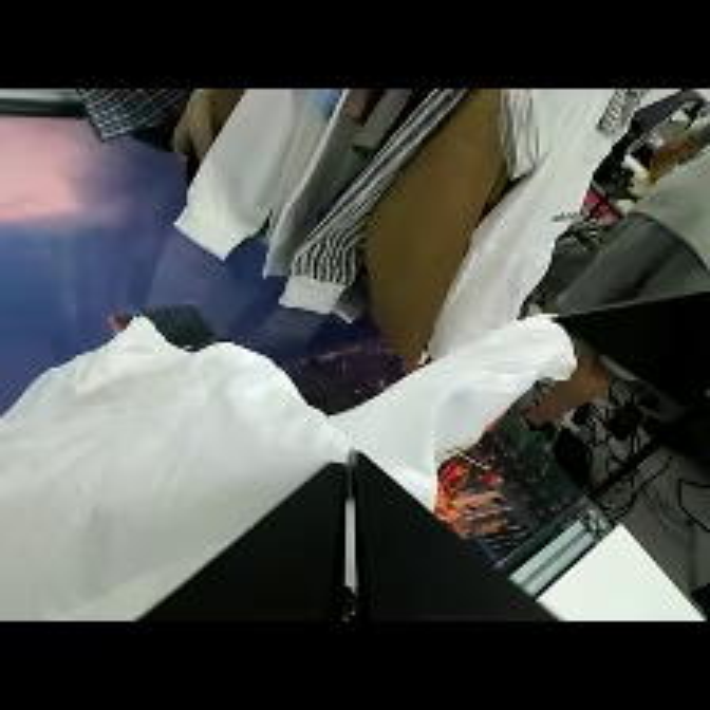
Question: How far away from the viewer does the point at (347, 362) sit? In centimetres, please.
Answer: 112.7

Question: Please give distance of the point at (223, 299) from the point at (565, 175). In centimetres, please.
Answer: 48.7

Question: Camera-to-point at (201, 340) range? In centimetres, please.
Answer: 100.6

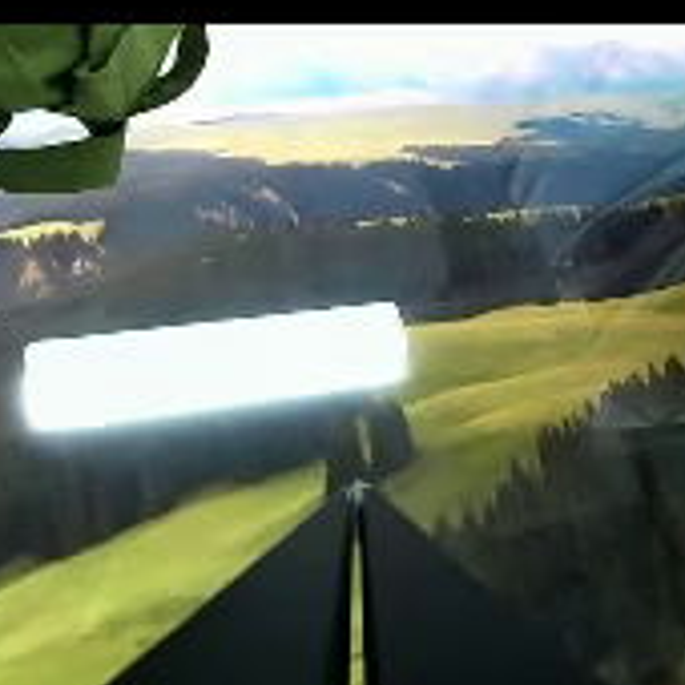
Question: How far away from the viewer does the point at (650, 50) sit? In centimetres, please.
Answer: 86.0

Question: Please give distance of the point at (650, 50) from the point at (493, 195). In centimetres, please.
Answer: 24.7

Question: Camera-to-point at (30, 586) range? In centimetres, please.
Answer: 50.9

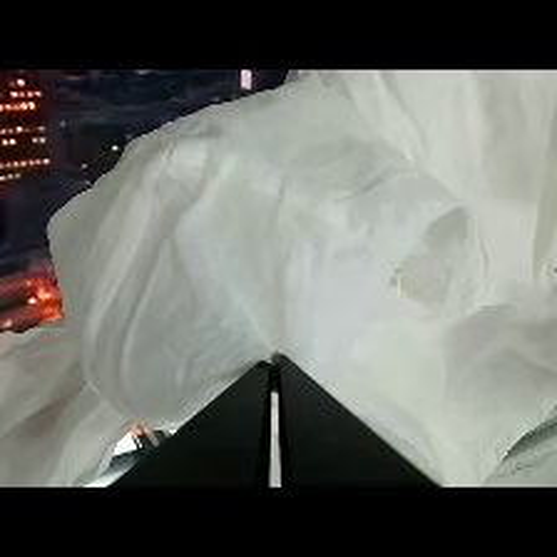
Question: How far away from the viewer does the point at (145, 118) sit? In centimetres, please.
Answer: 26.7

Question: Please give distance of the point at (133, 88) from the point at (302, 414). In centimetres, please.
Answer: 18.2

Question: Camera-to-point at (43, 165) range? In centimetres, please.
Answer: 25.4

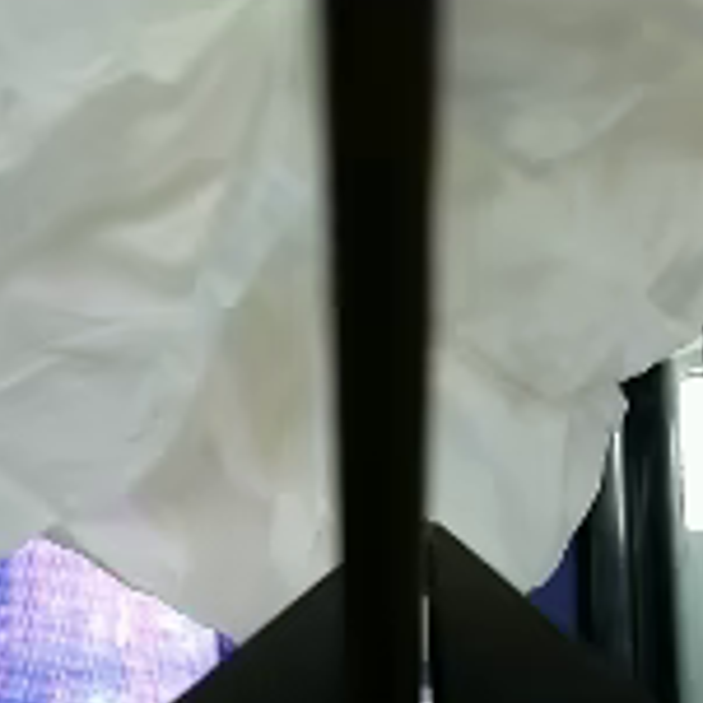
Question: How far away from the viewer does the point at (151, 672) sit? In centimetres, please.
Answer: 29.2

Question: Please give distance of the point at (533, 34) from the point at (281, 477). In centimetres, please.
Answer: 14.0

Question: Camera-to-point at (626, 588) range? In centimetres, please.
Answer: 32.4

